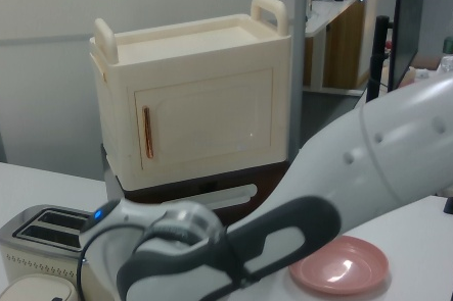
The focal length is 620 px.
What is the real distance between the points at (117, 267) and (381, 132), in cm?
35.0
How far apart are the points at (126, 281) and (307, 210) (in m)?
0.209
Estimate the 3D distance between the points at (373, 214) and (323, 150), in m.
0.082
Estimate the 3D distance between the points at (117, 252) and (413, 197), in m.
0.343
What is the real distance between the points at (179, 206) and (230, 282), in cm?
14.9
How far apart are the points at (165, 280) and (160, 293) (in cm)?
1.6
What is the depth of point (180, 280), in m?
0.656
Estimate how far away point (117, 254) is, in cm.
77.0
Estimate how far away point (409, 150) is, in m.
0.570
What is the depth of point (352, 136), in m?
0.600
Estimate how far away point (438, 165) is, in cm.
56.9
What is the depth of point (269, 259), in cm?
62.7
